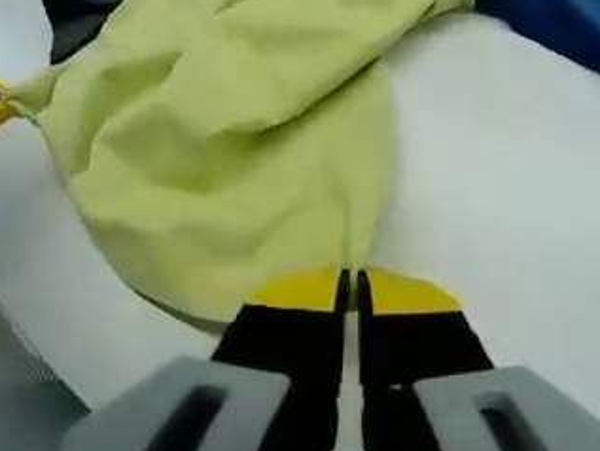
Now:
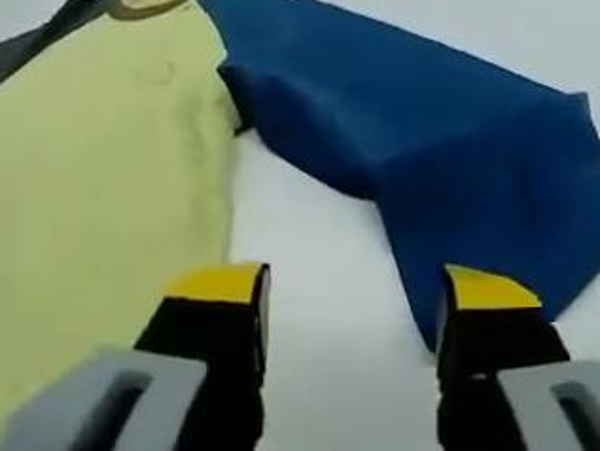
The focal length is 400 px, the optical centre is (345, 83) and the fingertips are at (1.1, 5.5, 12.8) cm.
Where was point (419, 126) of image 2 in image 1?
out of view
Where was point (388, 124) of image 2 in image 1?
out of view
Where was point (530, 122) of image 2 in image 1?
out of view
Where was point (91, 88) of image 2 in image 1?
out of view
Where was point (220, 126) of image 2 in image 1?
[451, 5]
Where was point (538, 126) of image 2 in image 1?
out of view
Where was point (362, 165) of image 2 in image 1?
out of view
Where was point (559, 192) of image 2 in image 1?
out of view
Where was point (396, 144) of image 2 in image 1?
out of view
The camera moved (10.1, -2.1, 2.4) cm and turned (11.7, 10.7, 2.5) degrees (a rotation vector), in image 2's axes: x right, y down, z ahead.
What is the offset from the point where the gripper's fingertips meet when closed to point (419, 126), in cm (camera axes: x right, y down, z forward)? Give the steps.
Match in image 1: out of view, so can't triangulate
Depth ≈ 19.0 cm
Right of the camera = (x - centre x) × depth / focal length = (419 - 345) × 19.0 / 400 = 3.5 cm
Down from the camera = (y - centre y) × depth / focal length = (126 - 83) × 19.0 / 400 = 2.0 cm
From the fingertips = (right, down, depth) - fingertips = (3.5, 2.0, 19.0) - (1.1, 5.5, 12.8) = (2.4, -3.5, 6.2) cm
Would closing now pinch that exact spot? no
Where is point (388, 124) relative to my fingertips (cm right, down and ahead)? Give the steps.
Match in image 1: out of view, so can't triangulate
Depth ≈ 19.1 cm
Right of the camera = (x - centre x) × depth / focal length = (388 - 345) × 19.1 / 400 = 2.1 cm
Down from the camera = (y - centre y) × depth / focal length = (124 - 83) × 19.1 / 400 = 2.0 cm
From the fingertips = (right, down, depth) - fingertips = (2.1, 2.0, 19.1) - (1.1, 5.5, 12.8) = (1.0, -3.5, 6.3) cm
Would closing now pinch that exact spot? no
